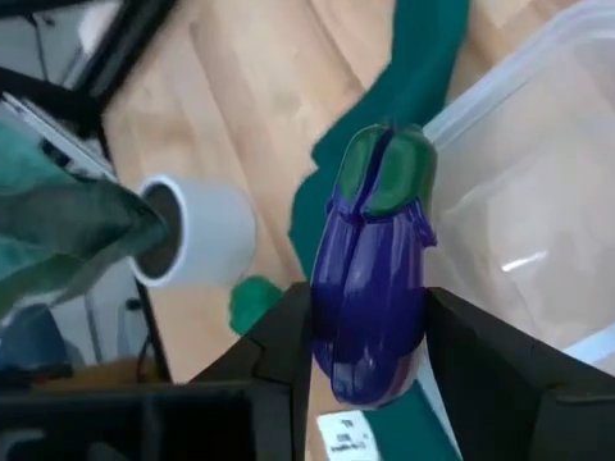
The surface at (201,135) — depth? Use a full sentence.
From where the picture was taken, the surface at (201,135) is about 0.45 m away.
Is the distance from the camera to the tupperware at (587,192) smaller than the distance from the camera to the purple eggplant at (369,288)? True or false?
false
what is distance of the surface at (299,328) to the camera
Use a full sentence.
The distance from the camera to the surface at (299,328) is 0.08 m.
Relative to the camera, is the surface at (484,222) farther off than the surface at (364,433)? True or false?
false
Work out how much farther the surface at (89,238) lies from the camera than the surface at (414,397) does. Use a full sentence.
From the camera, the surface at (89,238) is more distant than the surface at (414,397) by 0.06 m.
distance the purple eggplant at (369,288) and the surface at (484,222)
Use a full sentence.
Between the purple eggplant at (369,288) and the surface at (484,222), the distance is 0.19 m.
